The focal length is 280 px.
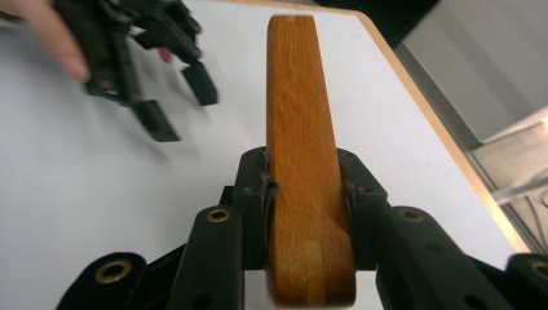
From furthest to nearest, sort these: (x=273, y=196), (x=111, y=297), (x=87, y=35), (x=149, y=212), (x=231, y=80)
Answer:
1. (x=231, y=80)
2. (x=149, y=212)
3. (x=87, y=35)
4. (x=273, y=196)
5. (x=111, y=297)

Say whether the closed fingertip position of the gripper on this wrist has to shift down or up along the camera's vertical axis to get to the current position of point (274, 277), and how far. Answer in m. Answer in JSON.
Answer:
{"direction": "down", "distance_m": 0.025}

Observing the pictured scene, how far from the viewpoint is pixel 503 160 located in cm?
159.9

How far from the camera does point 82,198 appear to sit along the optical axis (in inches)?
8.24

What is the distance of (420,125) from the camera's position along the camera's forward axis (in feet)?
1.299

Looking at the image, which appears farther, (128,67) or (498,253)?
(498,253)

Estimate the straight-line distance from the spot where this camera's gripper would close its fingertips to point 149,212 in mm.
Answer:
157

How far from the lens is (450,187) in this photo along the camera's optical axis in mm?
354

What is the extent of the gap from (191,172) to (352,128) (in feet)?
0.654

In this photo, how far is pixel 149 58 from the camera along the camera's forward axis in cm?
29.0

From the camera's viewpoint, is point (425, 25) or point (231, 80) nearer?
point (231, 80)

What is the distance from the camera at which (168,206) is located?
0.229 metres

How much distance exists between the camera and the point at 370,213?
0.255 ft

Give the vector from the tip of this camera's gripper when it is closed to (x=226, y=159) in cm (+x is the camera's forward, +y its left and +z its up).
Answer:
(15.5, 5.3, 0.2)

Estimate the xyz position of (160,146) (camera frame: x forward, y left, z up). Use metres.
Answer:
(0.250, 0.100, 0.007)

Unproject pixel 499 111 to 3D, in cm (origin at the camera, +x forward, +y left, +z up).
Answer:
(140.3, -113.8, 21.7)

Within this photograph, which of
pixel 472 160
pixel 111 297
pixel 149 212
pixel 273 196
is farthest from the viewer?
pixel 472 160

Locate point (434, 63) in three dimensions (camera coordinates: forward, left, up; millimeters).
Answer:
(1606, -929, 523)

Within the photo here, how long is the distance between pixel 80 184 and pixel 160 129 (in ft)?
0.241

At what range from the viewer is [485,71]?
1.406 meters

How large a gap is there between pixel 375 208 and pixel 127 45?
197mm

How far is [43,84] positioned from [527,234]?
1918 millimetres

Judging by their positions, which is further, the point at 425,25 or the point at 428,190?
the point at 425,25

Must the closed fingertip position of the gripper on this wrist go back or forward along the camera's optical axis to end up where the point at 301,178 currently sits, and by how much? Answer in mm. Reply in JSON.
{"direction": "back", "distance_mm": 25}

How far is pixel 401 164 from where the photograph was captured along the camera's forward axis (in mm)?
344

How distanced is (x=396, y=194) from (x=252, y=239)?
0.924 ft

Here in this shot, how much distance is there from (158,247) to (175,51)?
162 millimetres
